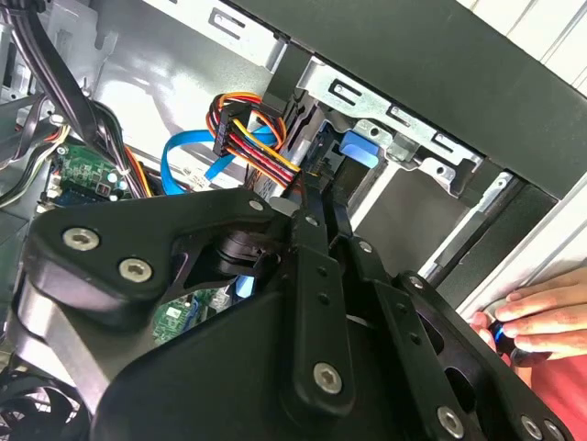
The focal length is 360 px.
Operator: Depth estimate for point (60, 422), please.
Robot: 328 millimeters.
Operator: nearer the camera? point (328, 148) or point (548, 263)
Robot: Point (328, 148).
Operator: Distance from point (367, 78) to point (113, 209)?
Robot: 93 millimeters.
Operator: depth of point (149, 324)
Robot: 73 millimeters.
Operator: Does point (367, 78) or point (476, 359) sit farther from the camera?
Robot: Point (367, 78).
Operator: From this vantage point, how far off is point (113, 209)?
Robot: 83 millimeters.
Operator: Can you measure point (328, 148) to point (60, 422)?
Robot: 356 millimeters.
